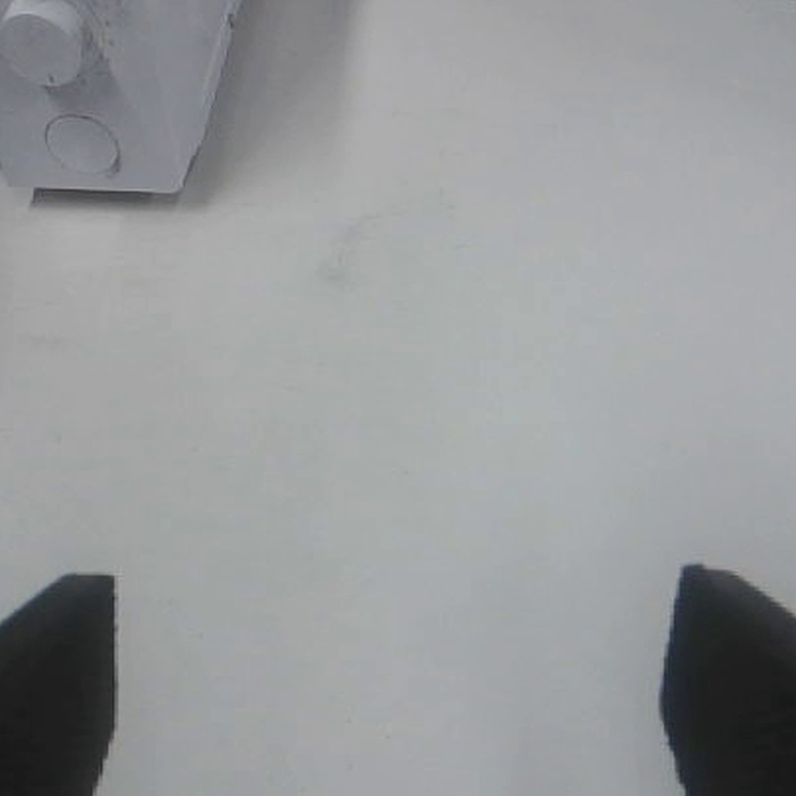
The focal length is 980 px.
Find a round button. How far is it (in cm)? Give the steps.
Pixel: (44, 38)
Edges: (25, 78), (64, 0)
Apparent size = √((64 − 25)² + (78 − 0)²) = 87 px
True size ≈ 3.9 cm
Distance = focal length × true size / apparent size = 980 × 3.9 / 87 = 43.9 cm
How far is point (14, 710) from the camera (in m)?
0.089
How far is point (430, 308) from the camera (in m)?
0.487
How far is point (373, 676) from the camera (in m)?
0.365
